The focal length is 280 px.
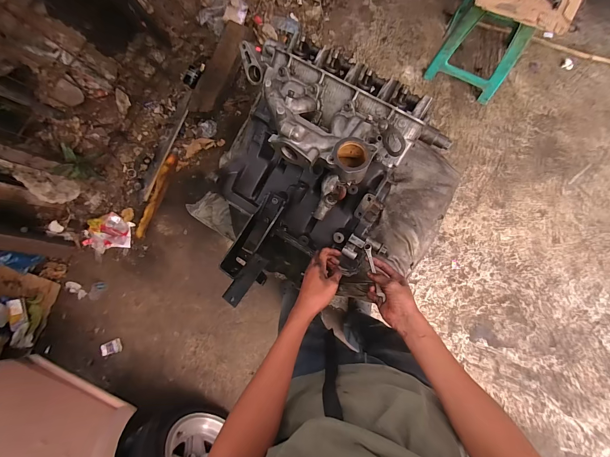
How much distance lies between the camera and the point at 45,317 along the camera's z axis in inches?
53.34

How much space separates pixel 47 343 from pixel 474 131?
7.362ft

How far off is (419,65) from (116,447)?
74.22 inches

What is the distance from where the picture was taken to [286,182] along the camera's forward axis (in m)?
0.611

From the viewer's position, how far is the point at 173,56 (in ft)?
4.175

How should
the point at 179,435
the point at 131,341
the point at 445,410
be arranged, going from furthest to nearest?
the point at 131,341 → the point at 179,435 → the point at 445,410

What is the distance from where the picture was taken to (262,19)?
51.86 inches

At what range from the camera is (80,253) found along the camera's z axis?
53.30 inches

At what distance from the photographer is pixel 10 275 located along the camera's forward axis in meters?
1.307

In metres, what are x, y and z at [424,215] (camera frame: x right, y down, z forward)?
(0.316, -0.035, 0.748)

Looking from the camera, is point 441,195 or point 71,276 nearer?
point 441,195

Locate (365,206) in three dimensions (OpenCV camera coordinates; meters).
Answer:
(0.114, -0.042, 0.536)

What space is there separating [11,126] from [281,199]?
123.8 cm

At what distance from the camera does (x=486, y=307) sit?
1.230 m

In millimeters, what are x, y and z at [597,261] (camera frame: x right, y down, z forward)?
(1233, 138, 1190)

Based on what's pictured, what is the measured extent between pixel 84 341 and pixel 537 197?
2.166 m

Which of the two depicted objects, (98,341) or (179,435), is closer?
(179,435)

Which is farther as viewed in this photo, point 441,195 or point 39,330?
point 39,330

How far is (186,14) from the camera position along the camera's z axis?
1.260 m

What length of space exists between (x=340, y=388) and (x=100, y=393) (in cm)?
104.6

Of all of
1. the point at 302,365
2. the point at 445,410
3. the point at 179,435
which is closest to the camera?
the point at 445,410

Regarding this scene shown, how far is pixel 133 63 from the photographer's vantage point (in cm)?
119.6

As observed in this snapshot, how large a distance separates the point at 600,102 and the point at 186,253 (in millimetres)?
1969
